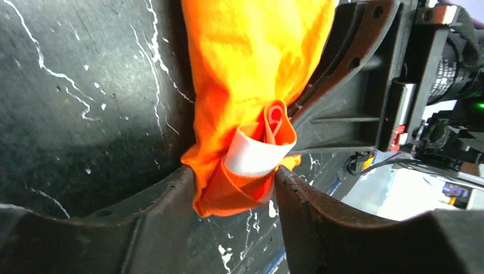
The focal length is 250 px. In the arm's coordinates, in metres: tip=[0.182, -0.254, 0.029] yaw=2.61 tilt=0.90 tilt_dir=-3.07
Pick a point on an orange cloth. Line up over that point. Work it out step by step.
Orange cloth: at (257, 39)
Going straight down, the gripper lands at: (233, 168)
Gap right in the picture ≈ 0.006 m
Gap up in the picture ≈ 0.072 m
Picture right, in the arm's axes = (cos(yaw), sin(yaw)) = (cos(2.61), sin(2.61)) = (-0.862, 0.507)
Picture up, in the arm's axes = (-sin(yaw), cos(yaw)) = (-0.507, -0.862)
Move = gap right · picture right + gap up · picture up = 0.006 · (-0.862, 0.507) + 0.072 · (-0.507, -0.862) = (-0.042, -0.059) m
Target = tip + move = (0.182, -0.254) + (-0.042, -0.059) = (0.140, -0.313) m
Length of the move = √((-0.042)² + (-0.059)²) = 0.072 m
Lined up before moving (within 0.02 m)? 0.072 ≥ 0.02, so no
